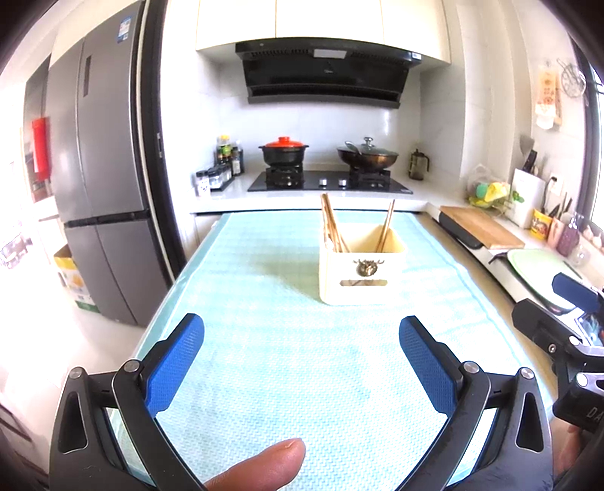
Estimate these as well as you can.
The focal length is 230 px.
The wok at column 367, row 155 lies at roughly 971 millimetres from the camera.
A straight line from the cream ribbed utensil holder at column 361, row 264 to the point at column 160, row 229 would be 866 millimetres long.
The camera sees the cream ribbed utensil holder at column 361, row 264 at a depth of 413 millimetres.
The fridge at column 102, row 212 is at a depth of 844 millimetres.
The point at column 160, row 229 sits 883 millimetres from the camera.
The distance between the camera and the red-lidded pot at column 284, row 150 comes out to 1026 millimetres.
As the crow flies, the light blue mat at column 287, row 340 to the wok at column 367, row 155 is 890 millimetres.
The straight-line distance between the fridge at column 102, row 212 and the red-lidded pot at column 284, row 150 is 972 millimetres.
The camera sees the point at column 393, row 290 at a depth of 448 millimetres.
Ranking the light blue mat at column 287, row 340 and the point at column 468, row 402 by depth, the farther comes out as the light blue mat at column 287, row 340.
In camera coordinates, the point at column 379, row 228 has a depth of 510 millimetres.
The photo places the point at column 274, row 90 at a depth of 1073 millimetres.
